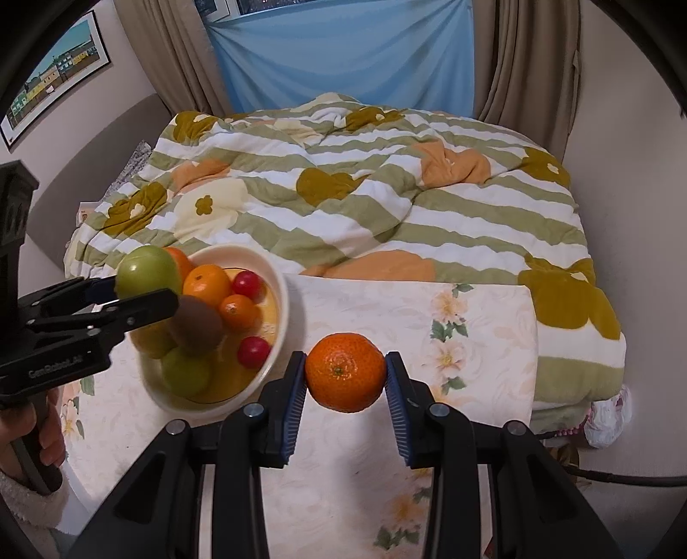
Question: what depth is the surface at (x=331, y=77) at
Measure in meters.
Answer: 1.000 meters, roughly.

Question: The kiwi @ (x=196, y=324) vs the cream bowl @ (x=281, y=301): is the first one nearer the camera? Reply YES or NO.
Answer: YES.

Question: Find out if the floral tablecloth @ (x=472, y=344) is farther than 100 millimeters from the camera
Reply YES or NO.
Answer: YES.

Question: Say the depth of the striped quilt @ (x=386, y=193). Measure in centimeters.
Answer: Roughly 54.7 centimeters.

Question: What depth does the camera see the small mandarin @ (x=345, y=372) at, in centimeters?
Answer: The camera is 10.1 centimeters from the small mandarin @ (x=345, y=372).

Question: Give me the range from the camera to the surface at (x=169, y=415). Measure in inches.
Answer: Somewhere near 8.8 inches.

